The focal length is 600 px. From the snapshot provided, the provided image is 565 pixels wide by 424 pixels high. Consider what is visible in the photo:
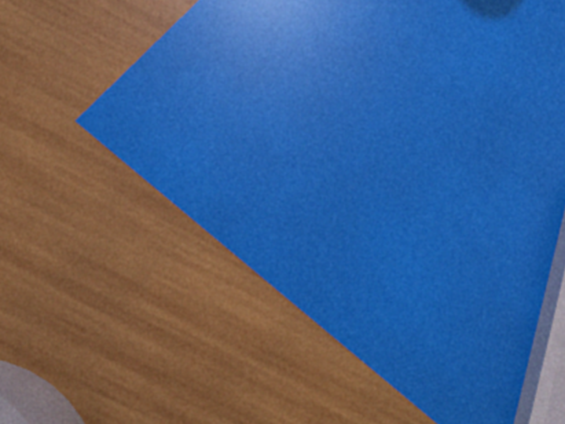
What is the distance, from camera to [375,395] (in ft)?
0.830

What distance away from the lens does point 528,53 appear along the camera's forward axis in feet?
0.947

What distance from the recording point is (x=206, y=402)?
25.0cm

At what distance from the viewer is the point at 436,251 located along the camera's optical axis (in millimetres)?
266

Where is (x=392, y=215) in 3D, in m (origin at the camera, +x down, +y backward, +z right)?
(0.002, -0.269, 0.050)

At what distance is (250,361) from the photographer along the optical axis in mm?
254

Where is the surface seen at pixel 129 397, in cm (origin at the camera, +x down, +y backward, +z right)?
(7.5, -25.0, -6.2)

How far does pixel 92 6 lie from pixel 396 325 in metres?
0.199

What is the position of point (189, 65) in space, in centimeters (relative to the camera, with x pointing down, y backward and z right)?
(-6.7, -27.9, -4.2)

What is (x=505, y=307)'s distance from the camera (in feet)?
0.861

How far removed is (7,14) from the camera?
281 mm

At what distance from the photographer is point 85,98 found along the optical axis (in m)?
0.274

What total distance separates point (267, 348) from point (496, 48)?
182 millimetres

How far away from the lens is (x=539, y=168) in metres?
0.277
